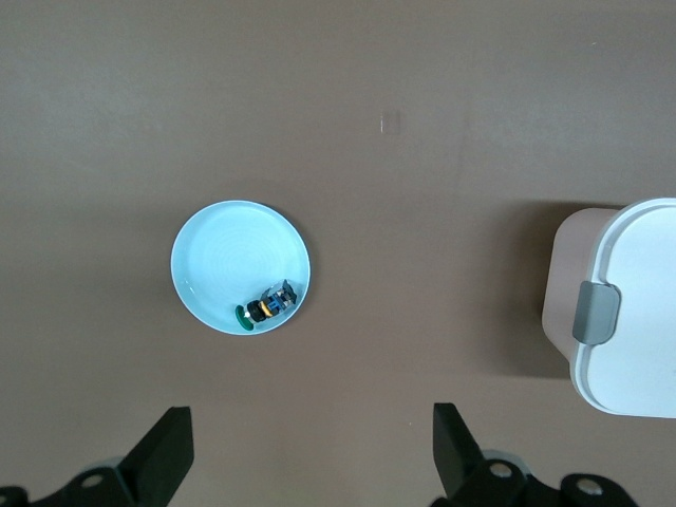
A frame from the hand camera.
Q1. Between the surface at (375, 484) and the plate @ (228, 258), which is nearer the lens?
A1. In the comparison between the plate @ (228, 258) and the surface at (375, 484), the closer to the camera is the plate @ (228, 258).

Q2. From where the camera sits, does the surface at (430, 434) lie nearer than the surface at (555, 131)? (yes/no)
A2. no

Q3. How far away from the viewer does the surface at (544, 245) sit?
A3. From the lens, the surface at (544, 245) is about 21.9 inches away.

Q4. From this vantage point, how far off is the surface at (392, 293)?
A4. From where the picture was taken, the surface at (392, 293) is about 22.5 inches away.

